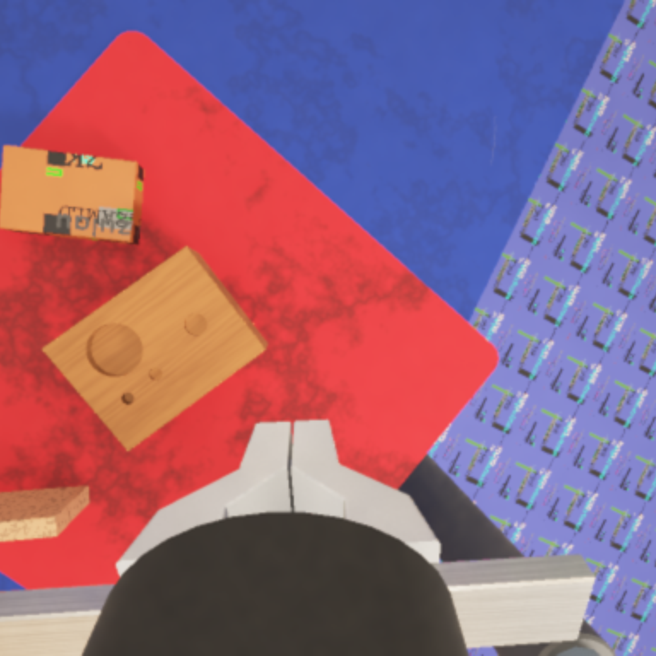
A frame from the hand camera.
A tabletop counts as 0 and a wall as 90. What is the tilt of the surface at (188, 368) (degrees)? 0°
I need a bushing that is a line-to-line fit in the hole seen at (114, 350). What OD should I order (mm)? 36 mm
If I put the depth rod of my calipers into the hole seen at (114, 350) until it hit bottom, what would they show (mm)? 9 mm
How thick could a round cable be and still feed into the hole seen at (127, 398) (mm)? 8 mm
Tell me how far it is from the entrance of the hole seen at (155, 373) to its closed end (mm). 4 mm
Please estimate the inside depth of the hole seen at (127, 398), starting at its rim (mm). 7 mm
